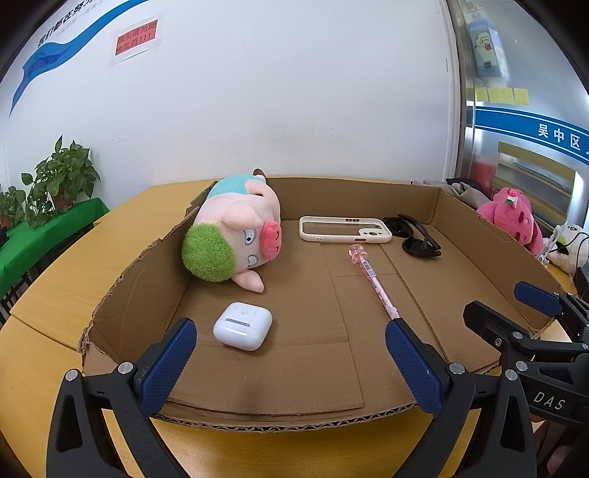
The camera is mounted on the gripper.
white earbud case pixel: (x=243, y=325)
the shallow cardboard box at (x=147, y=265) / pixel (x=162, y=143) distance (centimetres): 82
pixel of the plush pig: (x=236, y=235)
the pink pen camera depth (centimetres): 24
